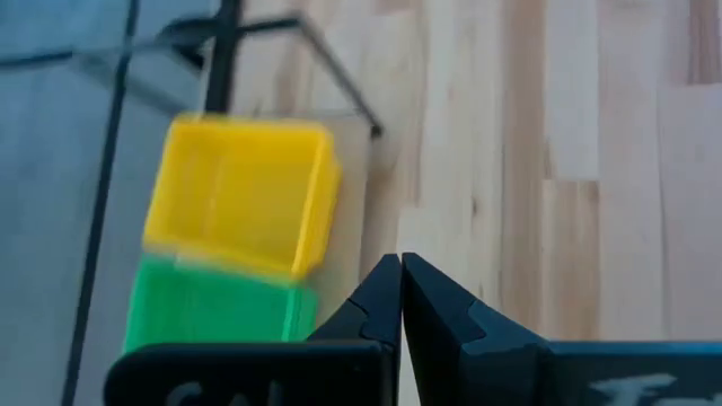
Q: Is the yellow basket near 244,202 narrower than a width of 40 centimetres? Yes or no?
A: Yes.
Q: Is the yellow basket near 244,202 located up or down from the green basket near 199,303, as seen in the picture?
A: up
